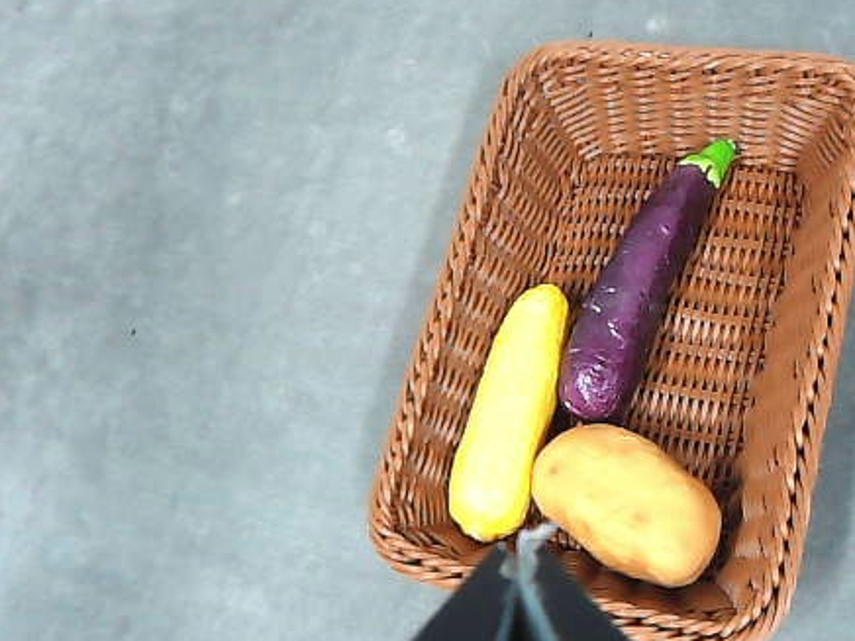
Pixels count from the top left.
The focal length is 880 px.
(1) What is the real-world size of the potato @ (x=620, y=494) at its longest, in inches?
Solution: Maybe 3.4 inches.
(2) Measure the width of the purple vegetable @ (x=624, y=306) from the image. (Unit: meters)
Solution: About 0.032 meters.
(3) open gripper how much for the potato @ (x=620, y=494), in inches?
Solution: Close to 2.1 inches.
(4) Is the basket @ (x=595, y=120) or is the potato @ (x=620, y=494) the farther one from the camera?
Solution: The basket, I'd say.
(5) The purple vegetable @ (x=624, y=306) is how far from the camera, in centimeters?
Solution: Approximately 41.9 centimeters.
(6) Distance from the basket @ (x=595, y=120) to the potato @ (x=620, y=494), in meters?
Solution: Roughly 0.222 meters.
